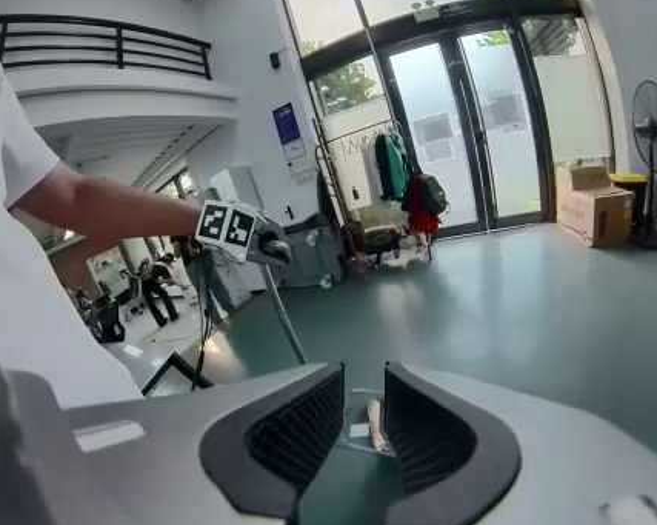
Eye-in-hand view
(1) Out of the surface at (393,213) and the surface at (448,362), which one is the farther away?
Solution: surface at (393,213)
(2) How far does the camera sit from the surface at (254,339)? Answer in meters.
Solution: 2.23
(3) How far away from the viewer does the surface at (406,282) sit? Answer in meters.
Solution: 2.15
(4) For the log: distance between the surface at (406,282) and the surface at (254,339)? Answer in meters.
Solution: 1.58
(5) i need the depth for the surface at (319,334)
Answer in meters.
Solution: 1.90
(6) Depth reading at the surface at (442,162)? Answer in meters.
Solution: 2.38
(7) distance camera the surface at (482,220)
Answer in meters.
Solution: 2.43
